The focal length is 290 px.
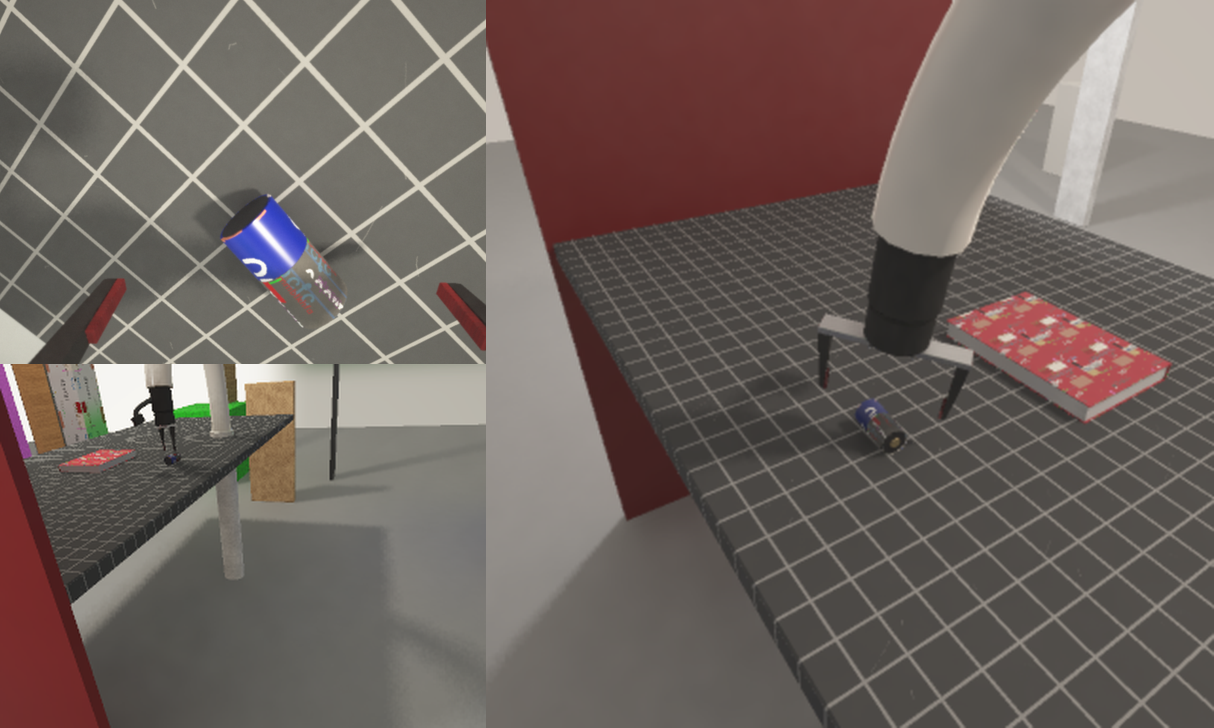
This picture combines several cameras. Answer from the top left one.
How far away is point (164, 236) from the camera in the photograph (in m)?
0.14

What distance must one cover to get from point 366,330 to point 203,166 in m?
0.11

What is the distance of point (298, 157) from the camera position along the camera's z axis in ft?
0.38

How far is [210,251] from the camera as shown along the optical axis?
14.0 centimetres

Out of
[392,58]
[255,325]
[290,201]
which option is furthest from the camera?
[255,325]

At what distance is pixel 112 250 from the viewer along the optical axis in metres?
0.15

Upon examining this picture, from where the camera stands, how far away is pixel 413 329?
0.14 m

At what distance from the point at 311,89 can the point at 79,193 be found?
0.12 meters

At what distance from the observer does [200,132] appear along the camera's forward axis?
120 mm

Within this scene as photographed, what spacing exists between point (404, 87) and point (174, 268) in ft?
0.42

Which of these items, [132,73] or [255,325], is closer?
[132,73]

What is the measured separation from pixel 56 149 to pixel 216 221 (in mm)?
80

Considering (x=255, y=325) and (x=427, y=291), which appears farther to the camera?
(x=255, y=325)

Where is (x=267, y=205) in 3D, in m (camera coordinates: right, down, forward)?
(0.009, 0.009, 0.106)

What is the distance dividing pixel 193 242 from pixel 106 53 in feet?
0.29

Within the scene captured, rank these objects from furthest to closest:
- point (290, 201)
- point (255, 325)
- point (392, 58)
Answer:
point (255, 325) > point (290, 201) > point (392, 58)

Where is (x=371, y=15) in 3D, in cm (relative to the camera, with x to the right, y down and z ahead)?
(4.2, -5.5, 9.6)

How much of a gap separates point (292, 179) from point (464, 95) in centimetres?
6.6

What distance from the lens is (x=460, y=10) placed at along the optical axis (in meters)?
0.09

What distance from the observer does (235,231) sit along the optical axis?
0.11 meters

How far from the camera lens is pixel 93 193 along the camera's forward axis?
0.14 metres

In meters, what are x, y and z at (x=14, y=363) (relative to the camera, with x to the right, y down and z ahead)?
(-0.982, 0.780, 1.268)
